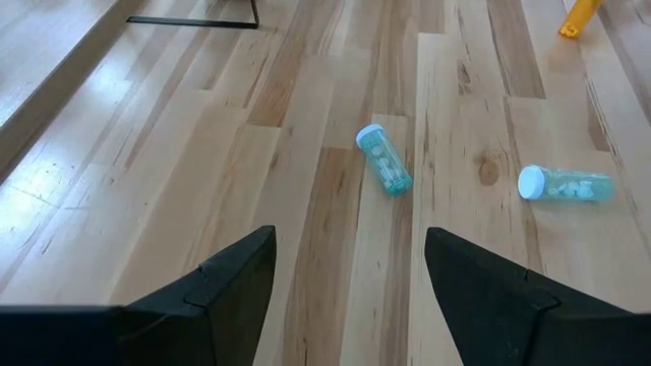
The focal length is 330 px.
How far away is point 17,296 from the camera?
24.7cm

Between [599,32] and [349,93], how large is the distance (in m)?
0.32

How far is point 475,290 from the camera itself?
0.08 m

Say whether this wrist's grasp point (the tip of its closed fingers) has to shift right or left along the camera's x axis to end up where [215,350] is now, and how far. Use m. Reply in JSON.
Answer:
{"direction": "left", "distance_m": 0.030}

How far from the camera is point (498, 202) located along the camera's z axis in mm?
275

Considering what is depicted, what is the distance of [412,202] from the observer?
0.28 metres

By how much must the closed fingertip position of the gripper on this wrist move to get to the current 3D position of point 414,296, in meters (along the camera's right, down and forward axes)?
(0.052, 0.061, 0.128)

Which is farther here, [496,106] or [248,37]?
[248,37]

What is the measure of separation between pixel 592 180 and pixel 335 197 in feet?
0.69

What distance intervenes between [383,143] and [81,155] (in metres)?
0.29

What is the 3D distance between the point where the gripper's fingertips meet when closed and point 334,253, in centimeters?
15.1

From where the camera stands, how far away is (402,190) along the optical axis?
0.930 feet

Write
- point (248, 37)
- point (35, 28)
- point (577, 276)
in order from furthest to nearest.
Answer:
1. point (248, 37)
2. point (577, 276)
3. point (35, 28)

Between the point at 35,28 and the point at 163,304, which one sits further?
the point at 35,28

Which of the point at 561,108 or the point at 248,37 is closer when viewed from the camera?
the point at 561,108

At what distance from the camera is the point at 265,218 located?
10.87 inches

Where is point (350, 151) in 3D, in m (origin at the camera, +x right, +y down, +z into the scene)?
(0.021, -0.032, 0.311)

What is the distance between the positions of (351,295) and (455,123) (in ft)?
0.65

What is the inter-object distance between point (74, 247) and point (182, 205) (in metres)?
0.09

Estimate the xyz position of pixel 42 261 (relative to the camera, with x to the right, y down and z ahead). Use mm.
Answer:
(-229, 61, 261)

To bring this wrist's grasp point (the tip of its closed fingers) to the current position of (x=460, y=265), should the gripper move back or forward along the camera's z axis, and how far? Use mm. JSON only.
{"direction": "back", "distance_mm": 25}

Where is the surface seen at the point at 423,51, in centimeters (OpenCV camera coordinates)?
(11.3, -15.9, 38.8)

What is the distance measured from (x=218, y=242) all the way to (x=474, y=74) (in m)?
0.32

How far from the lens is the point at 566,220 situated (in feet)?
0.87

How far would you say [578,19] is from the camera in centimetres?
37.7

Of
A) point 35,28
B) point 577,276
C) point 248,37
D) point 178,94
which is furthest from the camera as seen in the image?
point 248,37

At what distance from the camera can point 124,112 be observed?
0.35m
